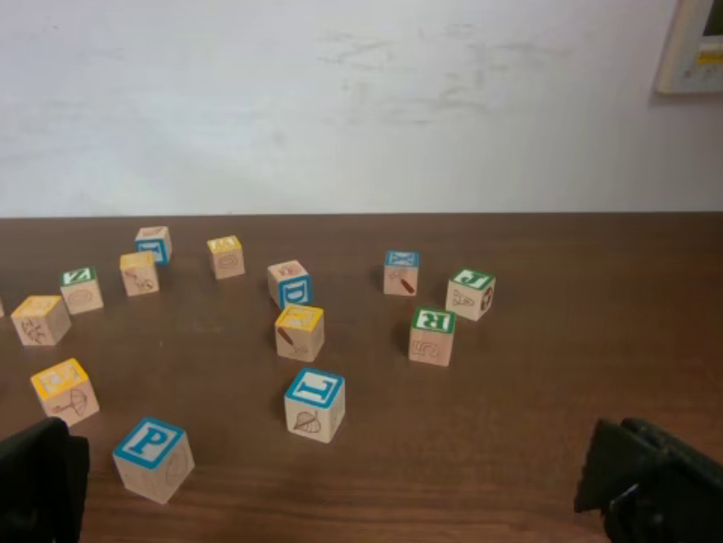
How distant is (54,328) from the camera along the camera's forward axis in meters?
0.392

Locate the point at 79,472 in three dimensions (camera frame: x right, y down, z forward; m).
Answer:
(-0.050, 0.035, 0.081)

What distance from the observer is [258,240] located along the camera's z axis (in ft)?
1.884

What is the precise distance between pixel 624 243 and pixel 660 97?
0.175 meters

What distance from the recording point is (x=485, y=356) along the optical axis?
1.291ft

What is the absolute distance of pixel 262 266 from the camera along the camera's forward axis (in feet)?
1.709

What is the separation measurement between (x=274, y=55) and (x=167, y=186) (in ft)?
0.717

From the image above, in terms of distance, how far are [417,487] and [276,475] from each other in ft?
0.271

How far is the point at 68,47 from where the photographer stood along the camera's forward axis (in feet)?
1.739

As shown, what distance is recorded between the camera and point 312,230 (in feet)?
1.973

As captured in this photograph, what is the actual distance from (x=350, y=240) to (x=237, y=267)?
143mm

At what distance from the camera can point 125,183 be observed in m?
0.616

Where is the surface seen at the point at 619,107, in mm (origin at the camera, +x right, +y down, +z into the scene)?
(298, -190, 596)

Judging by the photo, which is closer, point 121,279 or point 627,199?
point 121,279

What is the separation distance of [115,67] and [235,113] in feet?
0.489

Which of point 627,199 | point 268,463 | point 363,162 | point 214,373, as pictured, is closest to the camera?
point 268,463

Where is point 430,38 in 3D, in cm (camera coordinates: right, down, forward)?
(7.5, -25.8, 54.9)

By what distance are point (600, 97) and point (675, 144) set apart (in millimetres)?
116

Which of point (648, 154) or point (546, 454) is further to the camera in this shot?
point (648, 154)

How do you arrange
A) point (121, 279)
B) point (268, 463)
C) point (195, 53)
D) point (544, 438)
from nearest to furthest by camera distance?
point (268, 463)
point (544, 438)
point (121, 279)
point (195, 53)

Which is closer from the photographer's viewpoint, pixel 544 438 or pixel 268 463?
pixel 268 463

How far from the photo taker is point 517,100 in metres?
0.587

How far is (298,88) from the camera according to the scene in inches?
22.36
